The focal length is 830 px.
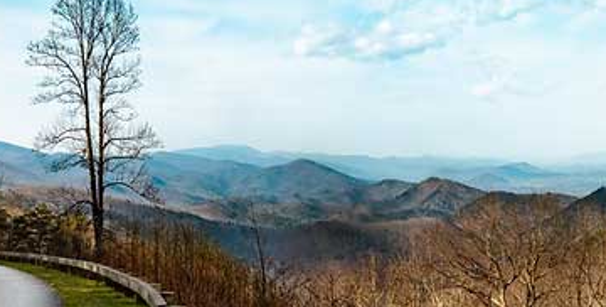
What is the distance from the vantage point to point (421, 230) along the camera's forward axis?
18.3 meters

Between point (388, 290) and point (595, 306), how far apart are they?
500 cm

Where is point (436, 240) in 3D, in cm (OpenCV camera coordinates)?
(242, 157, 1479)

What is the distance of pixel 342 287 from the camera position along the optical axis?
1390 centimetres

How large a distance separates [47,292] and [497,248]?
585 inches

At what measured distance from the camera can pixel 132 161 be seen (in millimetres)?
35738

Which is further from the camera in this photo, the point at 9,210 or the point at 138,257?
the point at 9,210

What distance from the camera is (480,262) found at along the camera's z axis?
459 inches

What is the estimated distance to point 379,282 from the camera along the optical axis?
15559 millimetres

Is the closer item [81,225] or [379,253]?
[379,253]

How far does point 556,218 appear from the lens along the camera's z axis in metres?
13.8

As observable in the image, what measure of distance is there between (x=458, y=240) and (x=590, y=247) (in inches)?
141

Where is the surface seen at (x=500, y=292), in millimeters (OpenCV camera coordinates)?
(2548, 1786, 10438)

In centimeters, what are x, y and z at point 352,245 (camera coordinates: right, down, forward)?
(194, 355, 3179)

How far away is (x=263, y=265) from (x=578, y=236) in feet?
19.6

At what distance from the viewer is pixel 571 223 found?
13743mm

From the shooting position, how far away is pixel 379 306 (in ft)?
40.6

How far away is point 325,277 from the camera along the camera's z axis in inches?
592

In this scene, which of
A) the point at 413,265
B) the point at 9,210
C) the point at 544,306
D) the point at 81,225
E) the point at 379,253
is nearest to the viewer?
the point at 544,306

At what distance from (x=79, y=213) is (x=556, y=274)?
30.0 meters

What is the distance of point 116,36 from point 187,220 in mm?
15269

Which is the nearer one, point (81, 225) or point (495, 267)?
point (495, 267)

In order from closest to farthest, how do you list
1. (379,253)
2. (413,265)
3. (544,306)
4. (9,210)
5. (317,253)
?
(544,306) < (413,265) < (379,253) < (317,253) < (9,210)
